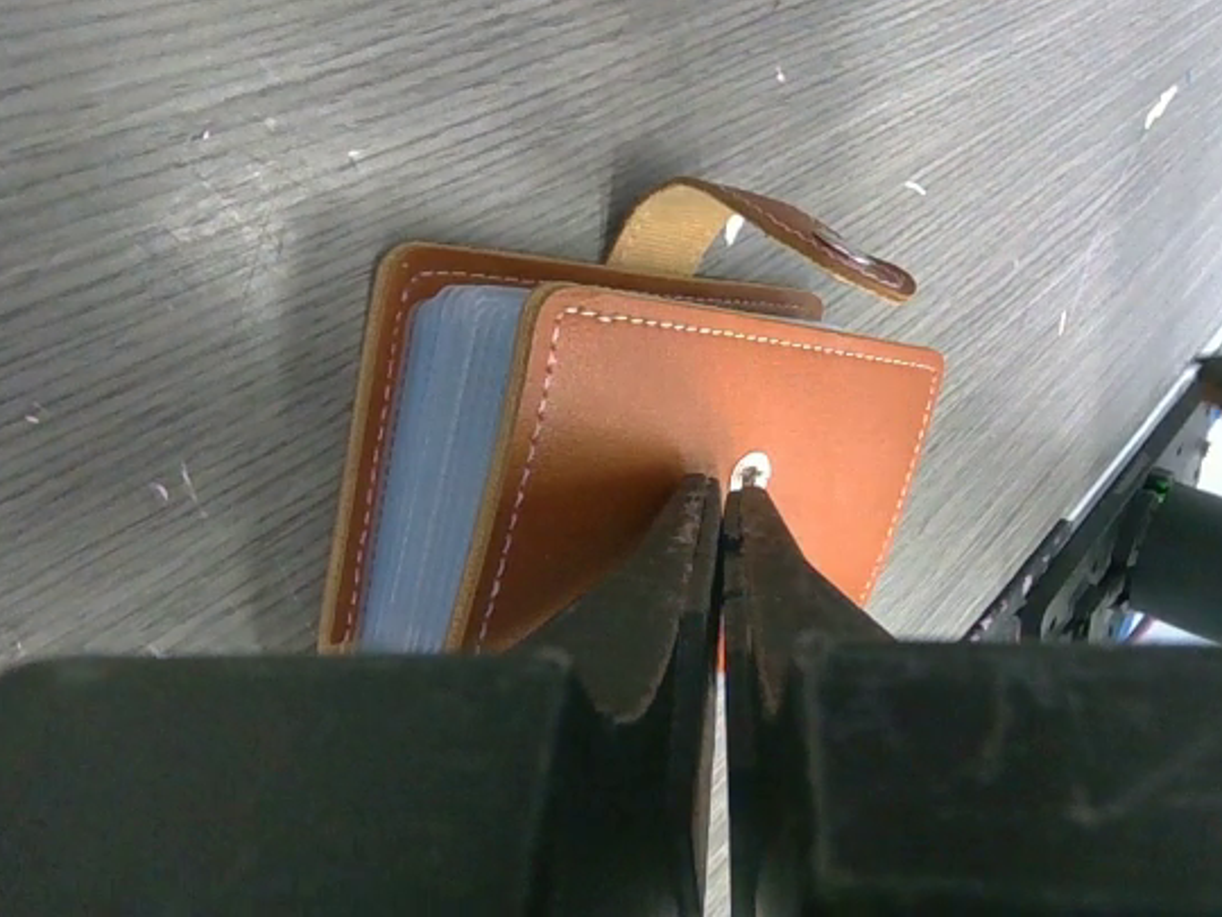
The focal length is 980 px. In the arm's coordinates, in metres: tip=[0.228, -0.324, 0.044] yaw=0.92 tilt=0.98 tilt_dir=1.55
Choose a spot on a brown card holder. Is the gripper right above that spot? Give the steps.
Brown card holder: at (680, 374)
Going straight down, the gripper lands at: (578, 444)
Offset right in the picture ≈ -0.009 m (as if seen from straight overhead; perspective puts the point's pixel right of the landing spot)
Offset up in the picture ≈ 0.023 m
Picture right, in the arm's axes = (cos(yaw), sin(yaw)) = (cos(0.92), sin(0.92)) = (0.606, 0.796)
Picture up, in the arm's axes = (-sin(yaw), cos(yaw)) = (-0.796, 0.606)
Move = offset right × picture right + offset up × picture up = -0.009 × (0.606, 0.796) + 0.023 × (-0.796, 0.606) = (-0.024, 0.007) m
Goal = tip + move = (0.228, -0.324) + (-0.024, 0.007) = (0.204, -0.317) m
Length of the move = √((-0.024)² + 0.007²) = 0.025 m
Lined up (within 0.02 m)? 0.025 ≥ 0.02, so no
